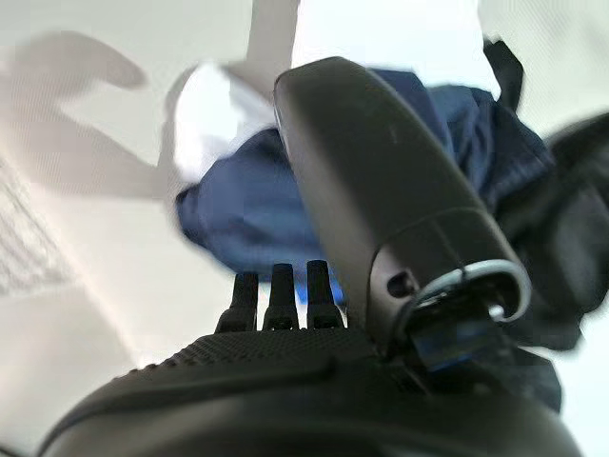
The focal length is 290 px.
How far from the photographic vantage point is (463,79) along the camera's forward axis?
270mm

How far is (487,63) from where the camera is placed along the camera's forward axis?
0.27m

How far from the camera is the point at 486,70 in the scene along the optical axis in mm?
270

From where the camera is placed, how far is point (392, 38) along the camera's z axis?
0.26 meters

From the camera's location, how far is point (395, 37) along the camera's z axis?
26.2 centimetres

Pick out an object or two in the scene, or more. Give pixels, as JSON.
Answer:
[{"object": "blue cloth", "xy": [239, 213]}]

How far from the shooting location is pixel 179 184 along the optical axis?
1.134 ft

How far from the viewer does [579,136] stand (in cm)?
29.2
